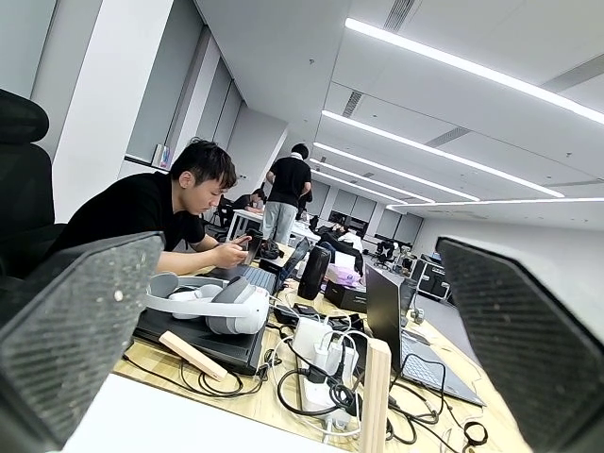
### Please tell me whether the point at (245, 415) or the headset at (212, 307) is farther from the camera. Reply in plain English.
The headset at (212, 307) is further away.

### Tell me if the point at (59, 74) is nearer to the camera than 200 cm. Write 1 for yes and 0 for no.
1

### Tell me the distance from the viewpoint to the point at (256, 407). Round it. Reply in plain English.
That's 47 cm.

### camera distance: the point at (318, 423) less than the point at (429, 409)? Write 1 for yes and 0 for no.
1

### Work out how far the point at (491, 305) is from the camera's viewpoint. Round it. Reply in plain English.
About 6 cm from the camera.

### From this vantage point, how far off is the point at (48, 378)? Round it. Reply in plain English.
5 cm or so.

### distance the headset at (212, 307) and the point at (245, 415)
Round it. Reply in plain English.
Close to 20 cm.

